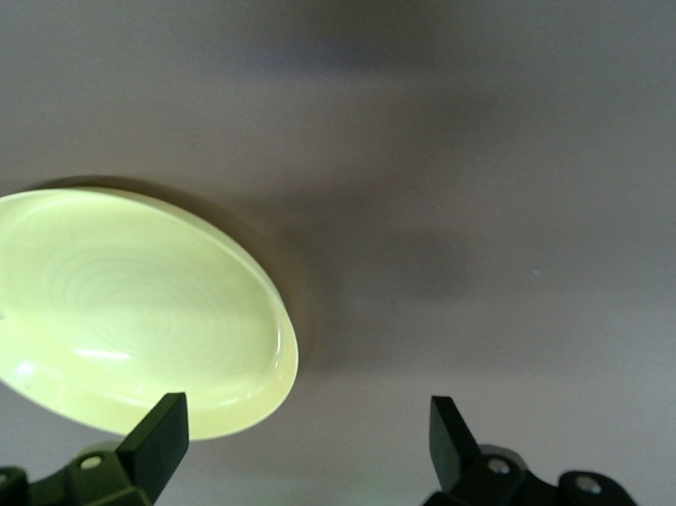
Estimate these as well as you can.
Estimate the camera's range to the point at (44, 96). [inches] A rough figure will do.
7 inches.
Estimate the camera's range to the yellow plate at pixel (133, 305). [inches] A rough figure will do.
9 inches.
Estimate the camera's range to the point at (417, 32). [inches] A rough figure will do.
6 inches.
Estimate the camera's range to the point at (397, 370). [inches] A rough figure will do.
10 inches.
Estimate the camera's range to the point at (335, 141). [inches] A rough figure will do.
7 inches.
